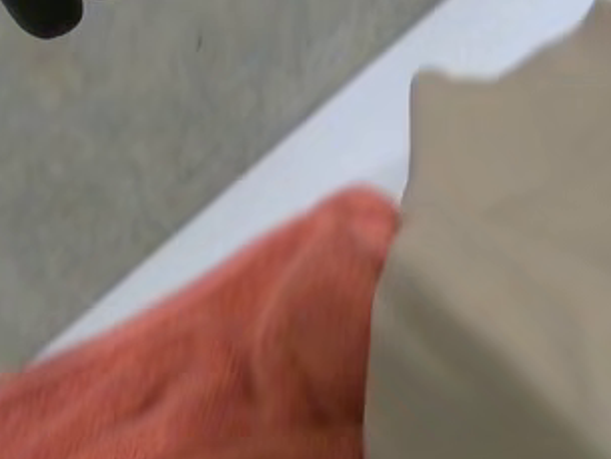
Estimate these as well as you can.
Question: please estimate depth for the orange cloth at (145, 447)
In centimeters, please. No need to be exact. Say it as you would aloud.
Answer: Twenty-six centimetres.

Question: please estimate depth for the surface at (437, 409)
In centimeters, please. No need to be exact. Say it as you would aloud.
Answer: Twenty-three centimetres.

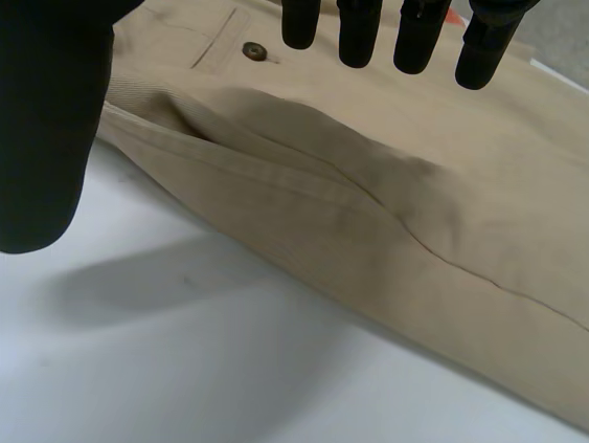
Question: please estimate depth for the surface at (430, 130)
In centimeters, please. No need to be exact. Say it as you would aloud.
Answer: Twenty-six centimetres.

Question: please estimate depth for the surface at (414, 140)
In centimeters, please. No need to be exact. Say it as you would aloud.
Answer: Twenty-four centimetres.

